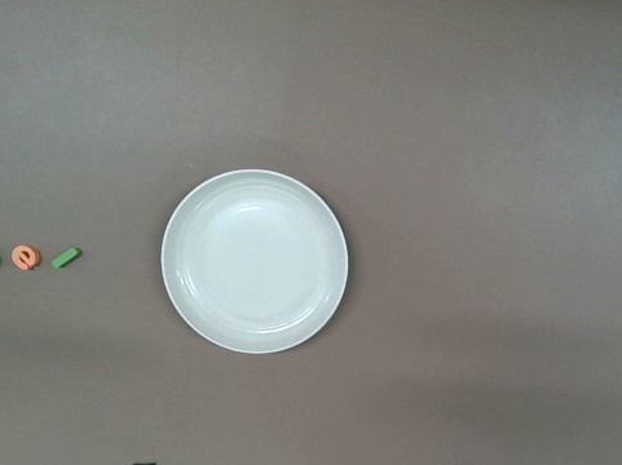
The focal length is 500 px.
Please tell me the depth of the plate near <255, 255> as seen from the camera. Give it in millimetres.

552 mm

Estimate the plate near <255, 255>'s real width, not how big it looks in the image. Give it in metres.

0.198 m

